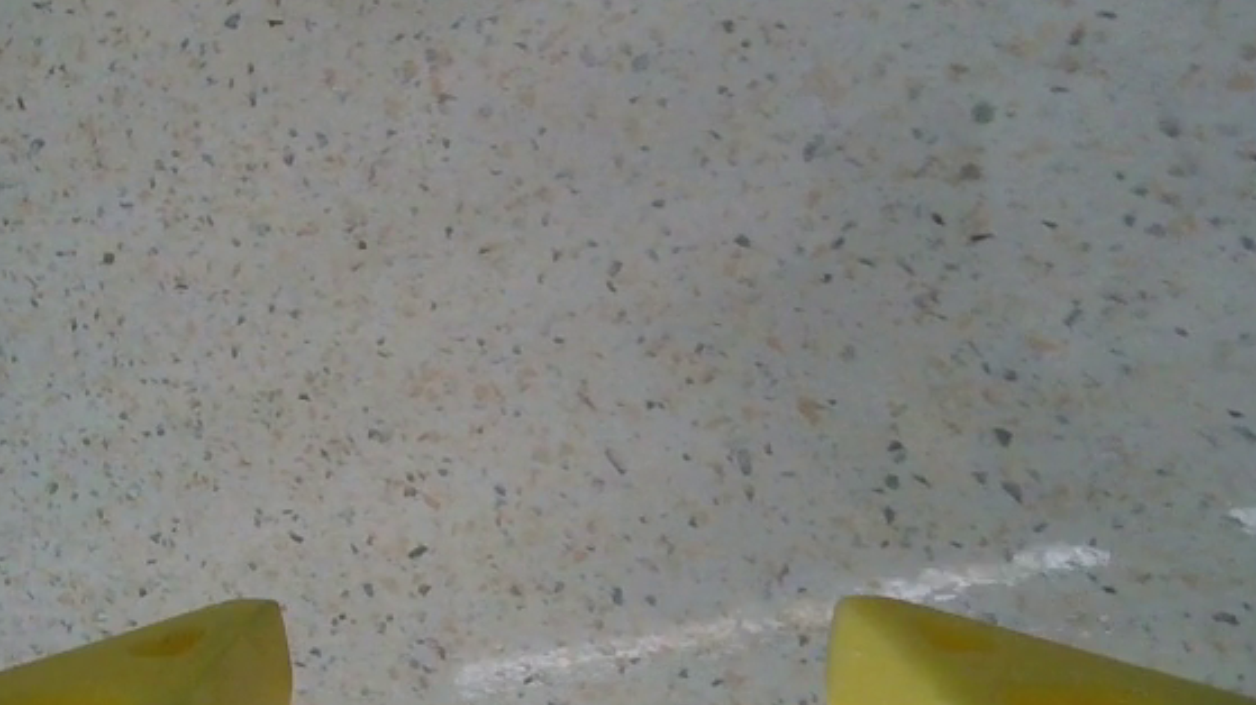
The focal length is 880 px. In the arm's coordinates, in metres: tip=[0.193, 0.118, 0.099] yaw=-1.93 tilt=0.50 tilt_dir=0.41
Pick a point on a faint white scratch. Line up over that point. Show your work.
Faint white scratch: at (726, 634)
Where the gripper would land: (714, 443)
Gap right in the picture ≈ 0.003 m
Gap up in the picture ≈ -0.040 m
Picture right, in the arm's axes = (cos(yaw), sin(yaw)) = (cos(-1.93), sin(-1.93)) = (-0.352, -0.936)
Picture up, in the arm's axes = (-sin(yaw), cos(yaw)) = (0.936, -0.352)
Move = gap right · picture right + gap up · picture up = 0.003 · (-0.352, -0.936) + (-0.040) · (0.936, -0.352) = (-0.038, 0.011) m
Goal = tip + move = (0.193, 0.118) + (-0.038, 0.011) = (0.155, 0.129) m
Distance to move = √((-0.038)² + 0.011²) = 0.040 m
Already lined up (within 0.02 m)? 0.040 ≥ 0.02, so no
